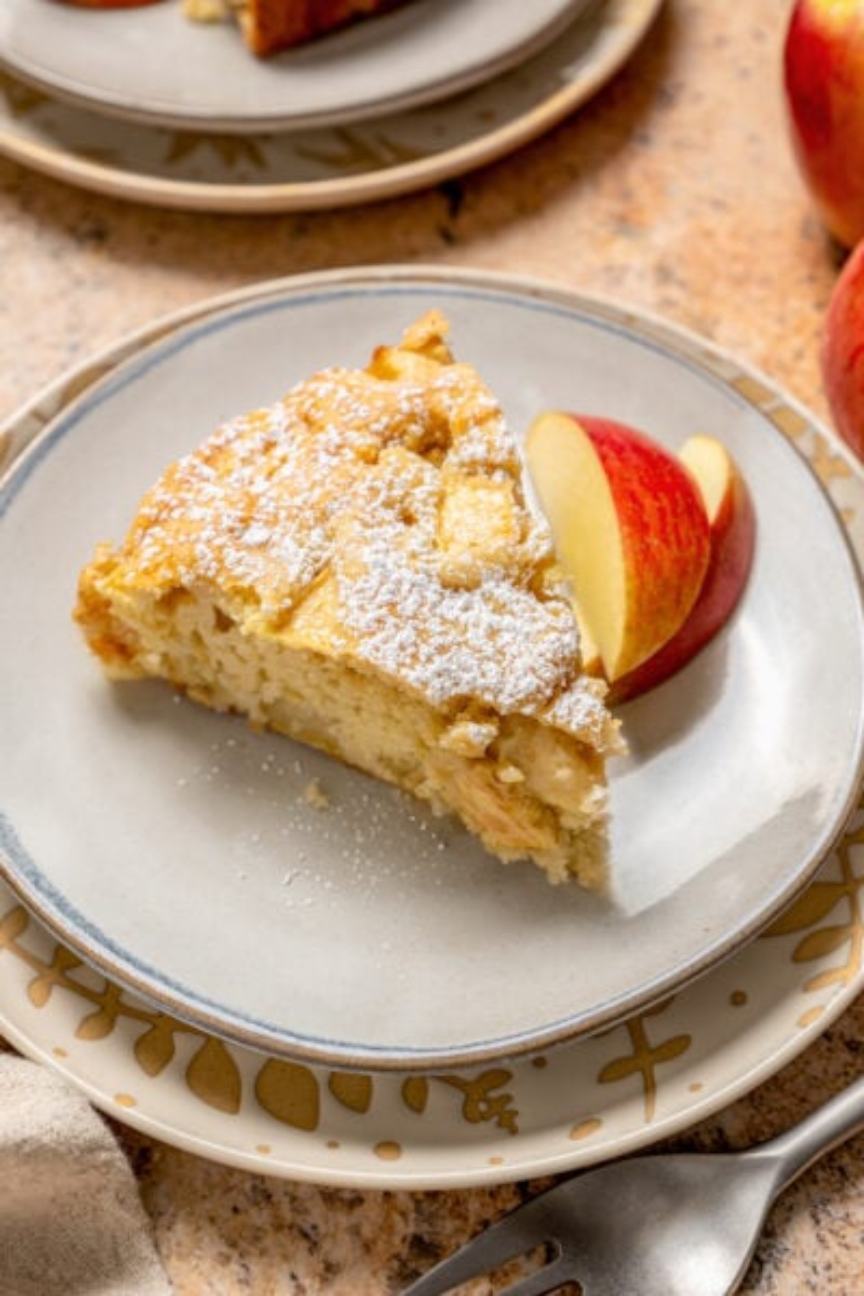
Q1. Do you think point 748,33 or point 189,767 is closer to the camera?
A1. Point 189,767 is nearer the lens.

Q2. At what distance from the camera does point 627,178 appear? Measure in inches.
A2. Close to 25.3 inches.

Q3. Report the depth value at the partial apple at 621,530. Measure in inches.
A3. 20.2 inches, roughly.

